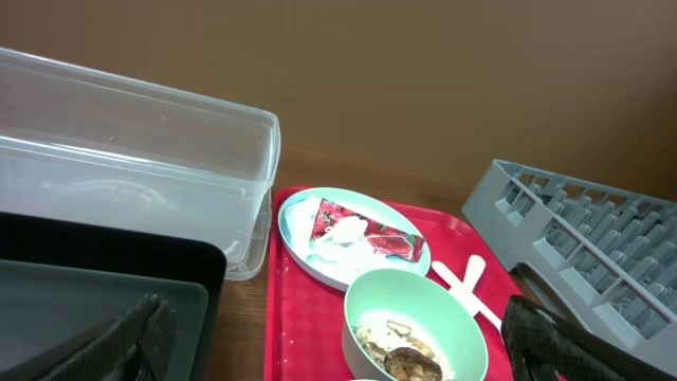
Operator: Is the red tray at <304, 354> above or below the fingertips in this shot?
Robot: In the shot, the red tray at <304, 354> is below the fingertips.
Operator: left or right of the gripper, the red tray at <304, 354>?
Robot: Easy: left.
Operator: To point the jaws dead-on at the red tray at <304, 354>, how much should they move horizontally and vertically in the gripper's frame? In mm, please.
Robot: You'd move 27 mm left and 165 mm down.
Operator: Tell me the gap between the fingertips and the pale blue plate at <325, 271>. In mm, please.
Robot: roughly 262 mm
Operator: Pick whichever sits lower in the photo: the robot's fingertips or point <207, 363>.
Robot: Point <207, 363> is lower in the photo.
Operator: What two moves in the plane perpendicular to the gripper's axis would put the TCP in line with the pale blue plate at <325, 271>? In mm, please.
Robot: It's 14 mm left and 156 mm down.
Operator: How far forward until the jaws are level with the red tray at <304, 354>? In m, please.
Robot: I'd say 0.118 m.
